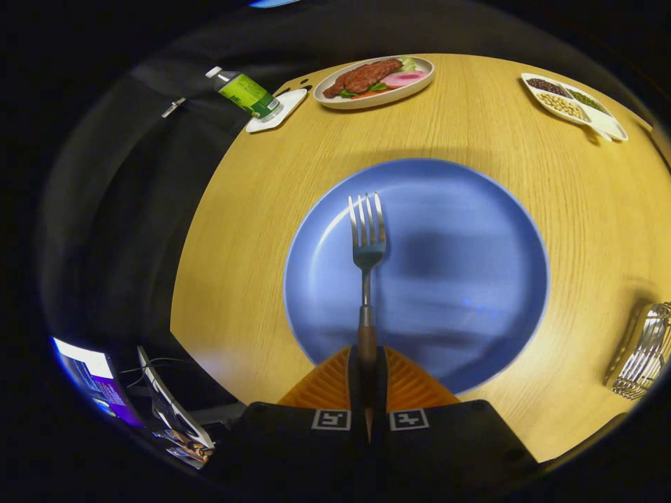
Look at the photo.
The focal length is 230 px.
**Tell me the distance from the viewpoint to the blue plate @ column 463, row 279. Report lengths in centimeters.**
14.2 centimeters

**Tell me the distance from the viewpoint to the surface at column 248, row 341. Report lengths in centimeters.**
23.6 centimeters

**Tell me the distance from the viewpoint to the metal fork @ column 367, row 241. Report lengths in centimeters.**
17.9 centimeters

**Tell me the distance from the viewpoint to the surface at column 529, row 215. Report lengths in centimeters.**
11.2 centimeters

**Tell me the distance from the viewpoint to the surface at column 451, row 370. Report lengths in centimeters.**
12.3 centimeters

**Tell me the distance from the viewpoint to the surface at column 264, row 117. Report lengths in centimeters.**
37.4 centimeters

